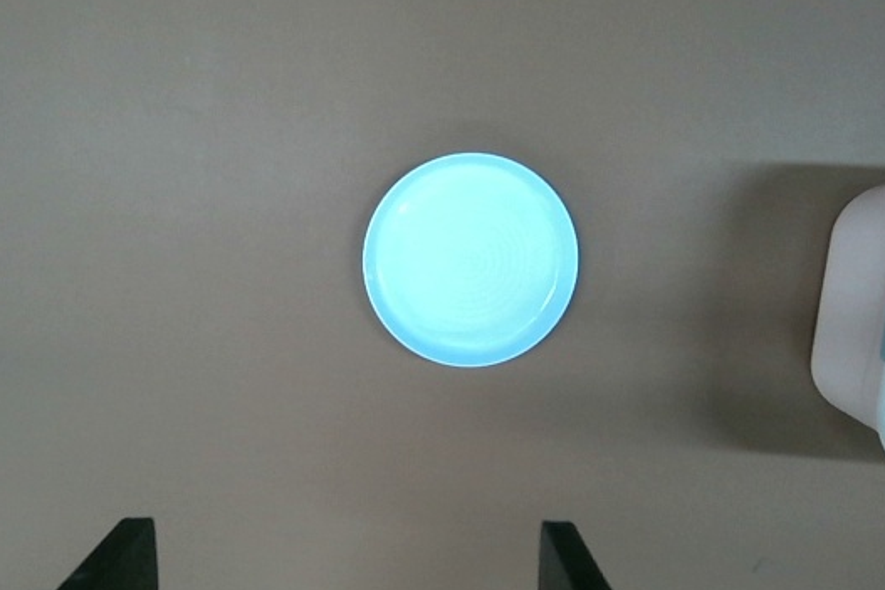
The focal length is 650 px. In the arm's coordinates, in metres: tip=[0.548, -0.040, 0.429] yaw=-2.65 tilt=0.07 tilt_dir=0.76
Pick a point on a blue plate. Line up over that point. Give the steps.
Blue plate: at (471, 244)
Going straight down, the gripper lands at: (407, 330)
Offset right in the image ≈ 0.058 m
Offset up in the image ≈ 0.076 m
Image right, in the arm's axes = (cos(yaw), sin(yaw)) = (cos(-2.65), sin(-2.65)) = (-0.882, -0.472)
Image up, in the arm's axes = (-sin(yaw), cos(yaw)) = (0.472, -0.882)
Move = offset right × image right + offset up × image up = 0.058 × (-0.882, -0.472) + 0.076 × (0.472, -0.882) = (-0.015, -0.094) m
New position = tip + move = (0.548, -0.040) + (-0.015, -0.094) = (0.533, -0.134) m
Distance to move = √((-0.015)² + (-0.094)²) = 0.095 m
Lined up already (within 0.02 m)? 0.095 ≥ 0.02, so no
